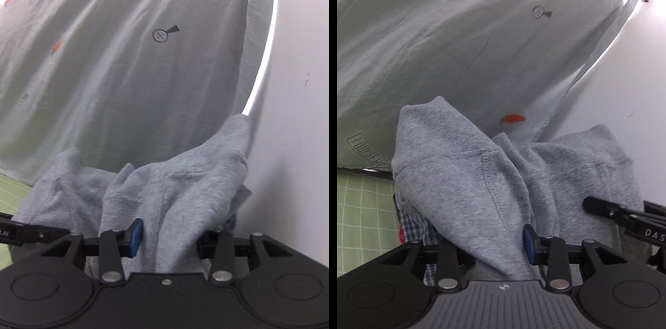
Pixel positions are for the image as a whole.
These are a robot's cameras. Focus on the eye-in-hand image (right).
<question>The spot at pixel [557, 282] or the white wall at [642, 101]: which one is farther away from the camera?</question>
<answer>white wall at [642, 101]</answer>
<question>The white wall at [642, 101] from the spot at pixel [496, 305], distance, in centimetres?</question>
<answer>41.2</answer>
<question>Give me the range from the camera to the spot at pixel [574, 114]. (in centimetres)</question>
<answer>39.6</answer>
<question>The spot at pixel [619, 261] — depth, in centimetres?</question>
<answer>6.8</answer>
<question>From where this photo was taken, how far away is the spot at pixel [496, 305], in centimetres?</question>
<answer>4.6</answer>
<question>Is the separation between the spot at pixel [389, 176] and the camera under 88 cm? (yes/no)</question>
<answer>Yes</answer>
